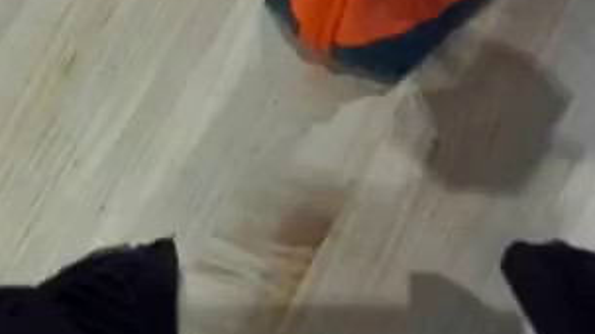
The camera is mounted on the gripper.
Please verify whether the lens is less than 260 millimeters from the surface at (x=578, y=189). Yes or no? no
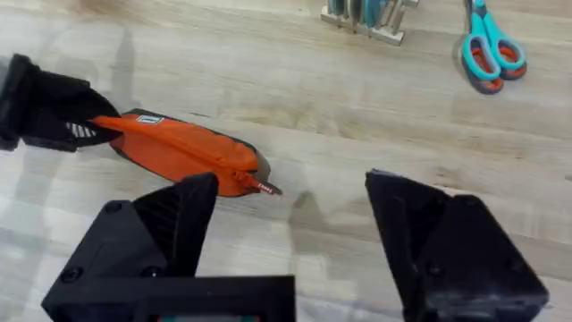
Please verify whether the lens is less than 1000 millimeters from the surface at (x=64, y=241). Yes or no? yes
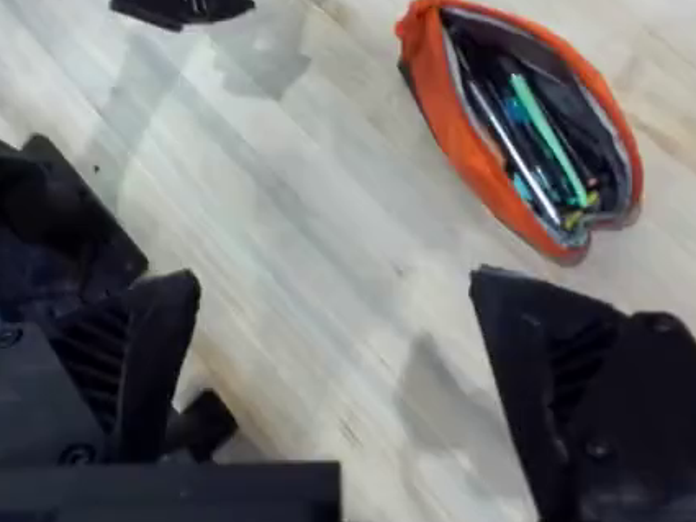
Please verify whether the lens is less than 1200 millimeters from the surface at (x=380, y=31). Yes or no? yes
